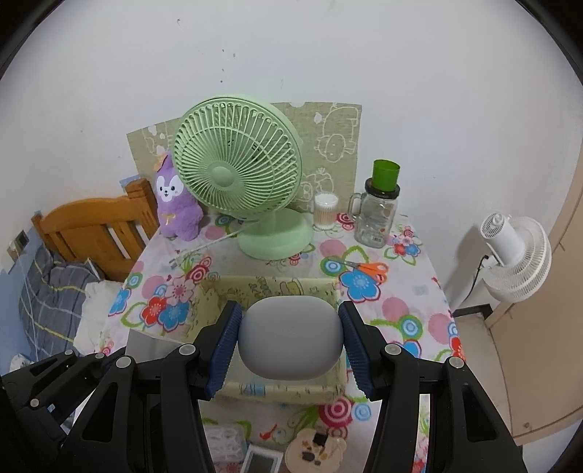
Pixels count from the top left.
Input: Check which of the smooth rounded grey case at pixel column 292, row 337 and the point at column 268, row 390 is farther from the camera. Reply in plain English.
Output: That would be the point at column 268, row 390.
Input: Is the point at column 400, row 148 or is the point at column 255, row 312 the farther one from the camera? Reply in plain English.
Output: The point at column 400, row 148 is the more distant one.
Input: Judging from the image, how far is the point at column 268, row 390 from the smooth rounded grey case at pixel column 292, row 337? Reply in plain English.
Output: Roughly 13.7 cm in a straight line.
Input: Could you work out the distance between the point at column 316, row 251 and the point at column 255, row 312? Reply in plain English.
Output: Looks like 37.1 cm.
Input: Estimate the camera's range to the point at column 316, row 251. Reply in plain English.
Output: The depth is 47.5 cm.
Input: In this image, is the point at column 439, row 254 over 40 cm away from the camera?
Output: Yes.
